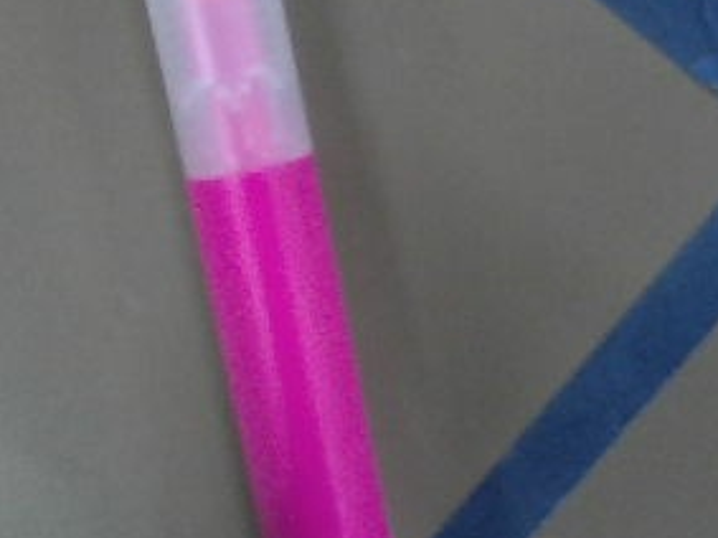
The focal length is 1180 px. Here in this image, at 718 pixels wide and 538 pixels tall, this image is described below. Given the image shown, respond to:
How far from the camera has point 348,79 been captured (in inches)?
5.71

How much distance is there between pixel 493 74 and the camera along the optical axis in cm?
14.6

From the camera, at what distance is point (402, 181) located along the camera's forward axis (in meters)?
0.147

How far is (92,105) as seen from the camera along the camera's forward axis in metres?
0.143

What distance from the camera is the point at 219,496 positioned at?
0.153 metres

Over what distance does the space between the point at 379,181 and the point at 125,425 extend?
45mm

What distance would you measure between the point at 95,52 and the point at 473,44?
0.046m

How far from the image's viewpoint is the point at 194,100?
13.6cm

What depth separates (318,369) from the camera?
142mm

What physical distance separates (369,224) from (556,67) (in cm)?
3.0

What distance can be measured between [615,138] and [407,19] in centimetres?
3.0

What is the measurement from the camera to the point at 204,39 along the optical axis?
13.5 cm

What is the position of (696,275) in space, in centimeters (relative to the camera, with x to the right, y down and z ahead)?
(4.2, 0.1, 15.2)

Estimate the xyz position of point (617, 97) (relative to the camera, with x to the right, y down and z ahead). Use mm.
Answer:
(31, -21, 148)

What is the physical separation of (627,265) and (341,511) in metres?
0.047

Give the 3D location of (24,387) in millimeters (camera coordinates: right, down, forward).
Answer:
(-43, 15, 148)

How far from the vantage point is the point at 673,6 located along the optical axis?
0.479ft
